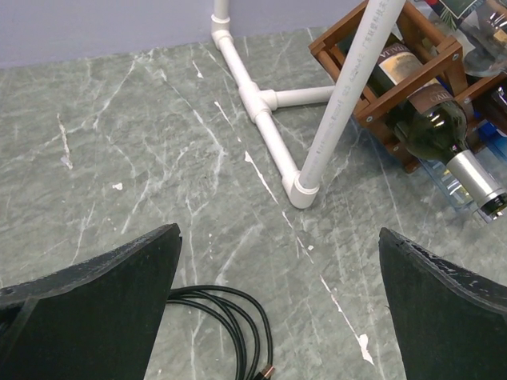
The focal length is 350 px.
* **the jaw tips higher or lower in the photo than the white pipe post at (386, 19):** Lower
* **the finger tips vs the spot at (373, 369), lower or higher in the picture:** Higher
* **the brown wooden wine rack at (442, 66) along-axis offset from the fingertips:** 0.242 m
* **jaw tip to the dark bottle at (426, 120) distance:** 0.286 m
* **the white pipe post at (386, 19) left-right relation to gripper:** Right
